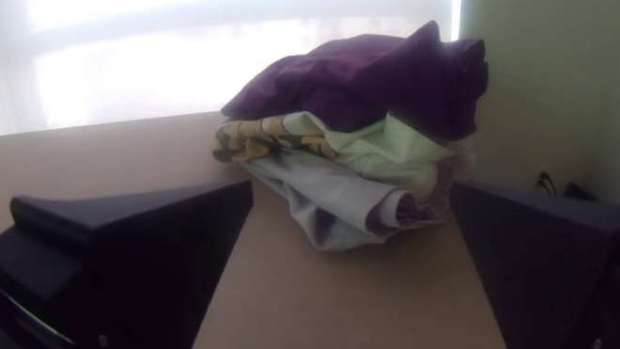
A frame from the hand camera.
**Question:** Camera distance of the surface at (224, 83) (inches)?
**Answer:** Roughly 28.3in from the viewpoint.

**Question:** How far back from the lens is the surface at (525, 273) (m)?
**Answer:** About 0.063m.

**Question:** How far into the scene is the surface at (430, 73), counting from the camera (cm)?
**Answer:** 22.6cm from the camera.

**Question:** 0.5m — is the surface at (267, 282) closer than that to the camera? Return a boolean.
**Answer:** true

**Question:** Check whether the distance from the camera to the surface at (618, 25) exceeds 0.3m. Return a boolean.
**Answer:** true

